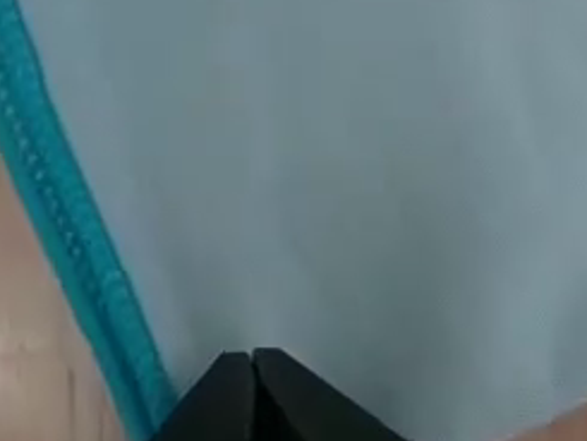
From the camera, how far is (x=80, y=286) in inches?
4.41

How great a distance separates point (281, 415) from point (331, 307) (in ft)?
0.12

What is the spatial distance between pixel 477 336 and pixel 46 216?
67mm

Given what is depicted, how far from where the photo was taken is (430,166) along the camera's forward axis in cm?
12.4

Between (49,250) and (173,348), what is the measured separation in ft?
0.08

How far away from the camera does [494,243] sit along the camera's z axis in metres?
0.12

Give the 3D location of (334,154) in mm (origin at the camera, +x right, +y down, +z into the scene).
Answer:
(6, -10, 122)

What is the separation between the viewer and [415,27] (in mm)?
128

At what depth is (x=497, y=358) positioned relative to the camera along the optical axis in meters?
0.12

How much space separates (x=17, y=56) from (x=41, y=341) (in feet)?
0.14

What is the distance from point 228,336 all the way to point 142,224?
21 mm

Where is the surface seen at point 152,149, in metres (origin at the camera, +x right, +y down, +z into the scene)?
(-0.022, -0.011, 0.118)

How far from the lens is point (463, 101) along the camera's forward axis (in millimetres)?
127

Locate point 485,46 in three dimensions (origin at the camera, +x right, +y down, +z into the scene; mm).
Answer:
(30, -27, 130)

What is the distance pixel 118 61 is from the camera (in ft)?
0.39

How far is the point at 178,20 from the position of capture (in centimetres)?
12.2

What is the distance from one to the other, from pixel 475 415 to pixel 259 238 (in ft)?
0.14

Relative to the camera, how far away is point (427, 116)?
12.6cm
